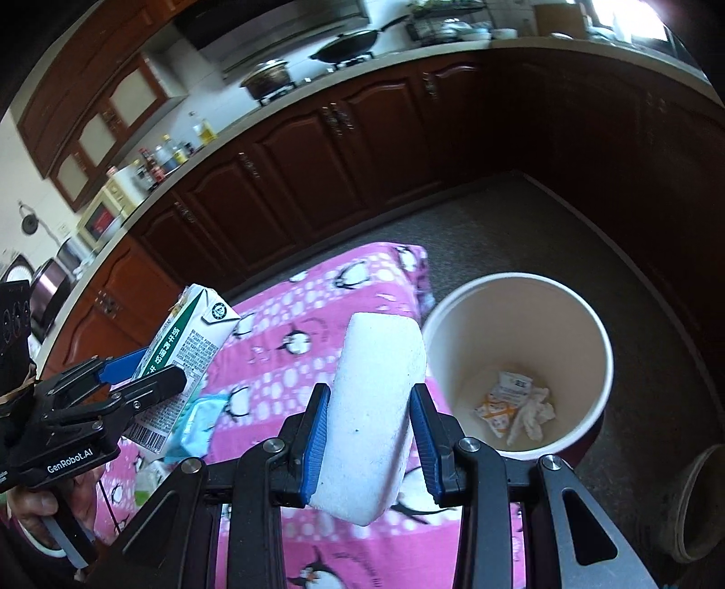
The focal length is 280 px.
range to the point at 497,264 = 38.2 in
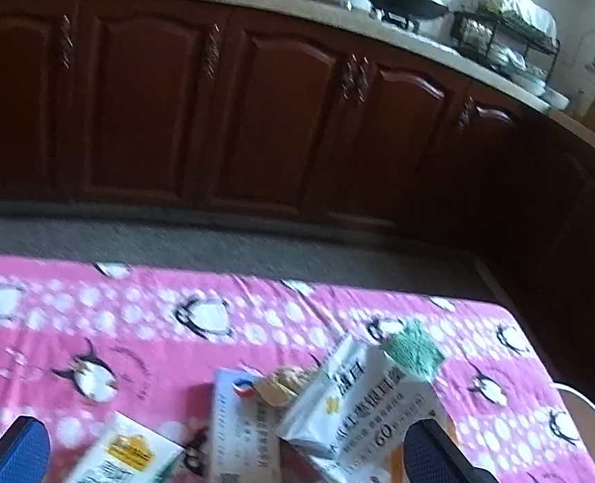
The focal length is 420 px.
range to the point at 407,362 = 11.1 in
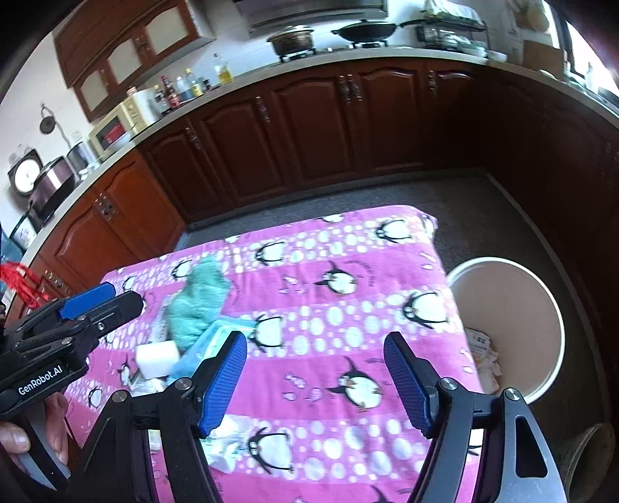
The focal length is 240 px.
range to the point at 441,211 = 42.1 in
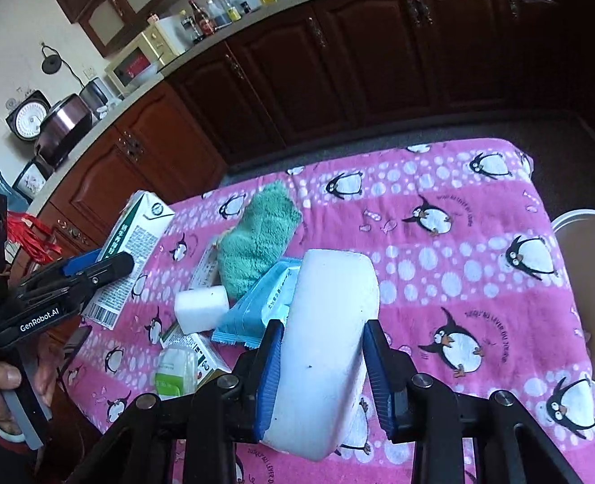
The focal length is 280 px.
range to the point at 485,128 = 40.2 in
